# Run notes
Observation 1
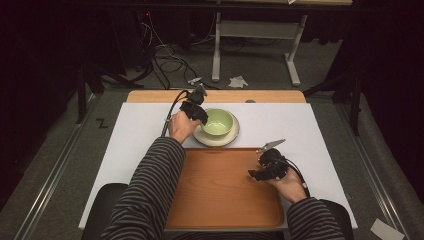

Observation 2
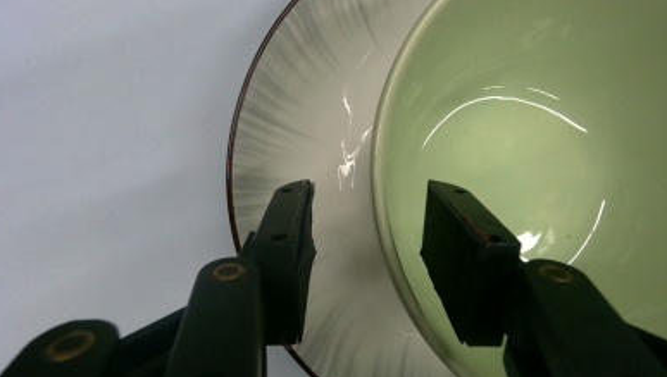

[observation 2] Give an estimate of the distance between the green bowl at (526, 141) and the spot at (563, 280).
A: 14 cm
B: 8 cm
A
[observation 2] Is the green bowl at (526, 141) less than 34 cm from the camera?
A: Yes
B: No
A
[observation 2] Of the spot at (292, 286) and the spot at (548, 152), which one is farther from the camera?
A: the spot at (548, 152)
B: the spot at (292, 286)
A
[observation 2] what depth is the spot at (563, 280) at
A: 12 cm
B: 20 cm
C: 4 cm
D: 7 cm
D
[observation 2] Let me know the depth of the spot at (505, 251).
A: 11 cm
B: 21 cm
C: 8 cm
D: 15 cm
C
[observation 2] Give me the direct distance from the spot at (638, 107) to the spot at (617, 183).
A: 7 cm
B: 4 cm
B
